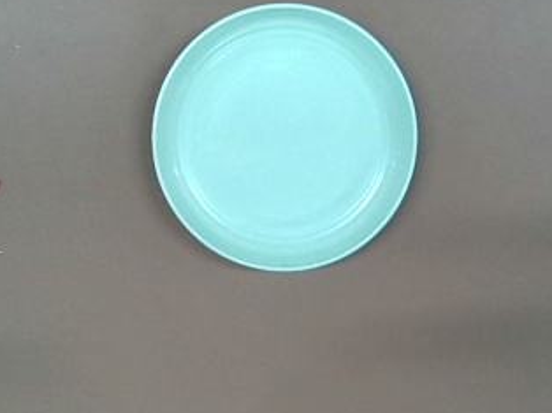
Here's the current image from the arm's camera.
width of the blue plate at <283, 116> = 196 mm
